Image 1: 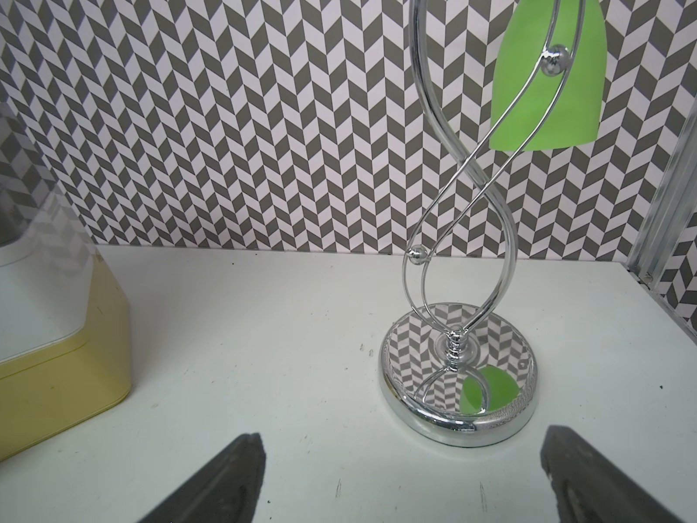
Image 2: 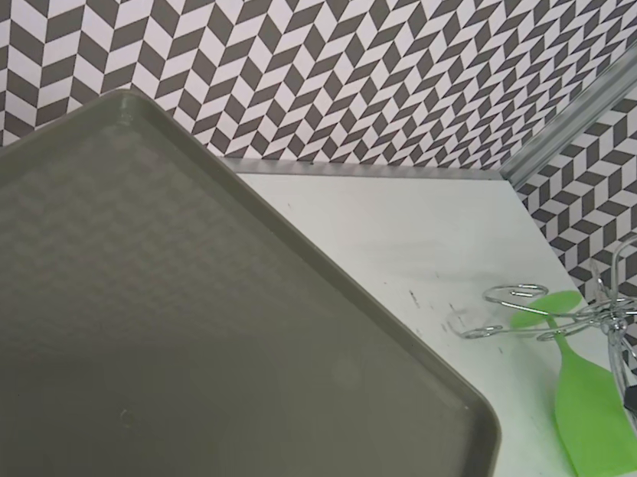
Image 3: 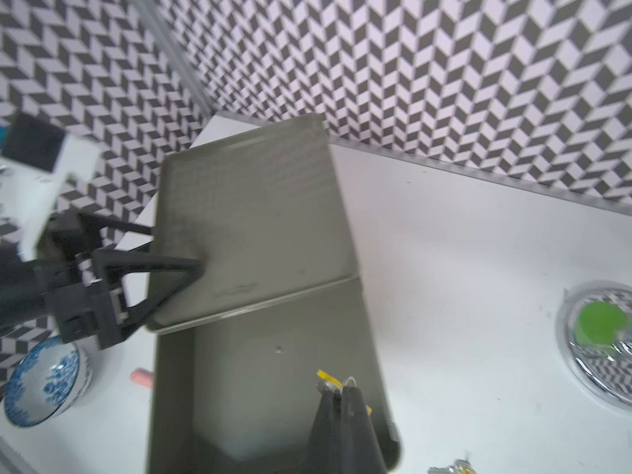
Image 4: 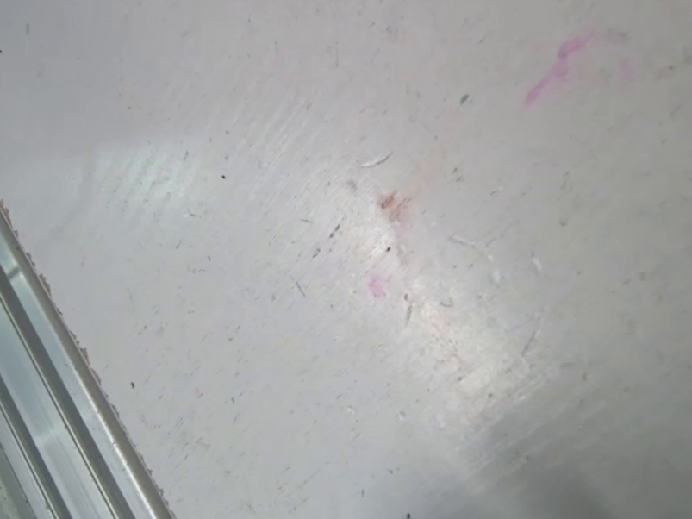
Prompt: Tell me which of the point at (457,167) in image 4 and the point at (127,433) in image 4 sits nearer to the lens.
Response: the point at (457,167) in image 4

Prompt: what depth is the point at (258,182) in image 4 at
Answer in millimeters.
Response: 146 mm

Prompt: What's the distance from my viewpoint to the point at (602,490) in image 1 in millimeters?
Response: 59 mm

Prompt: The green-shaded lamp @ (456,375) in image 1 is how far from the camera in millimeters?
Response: 244 mm

